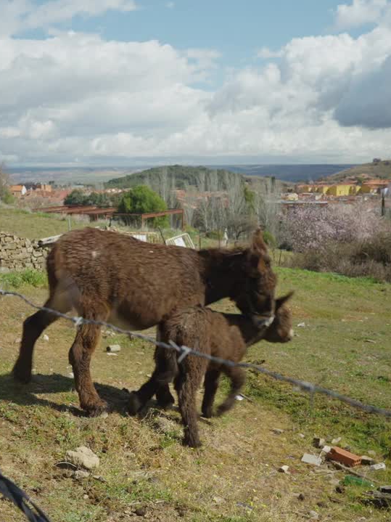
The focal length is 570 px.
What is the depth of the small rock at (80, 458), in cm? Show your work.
Opposite edges: (69, 450), (96, 468)
True size ~ 34.5 cm
Size in the image = sqrt((96 - 69)**2 + (468 - 450)**2) = 32 px
Depth = focal length * true size / size in the image = 570 * 34.5 / 32 = 614.5 cm
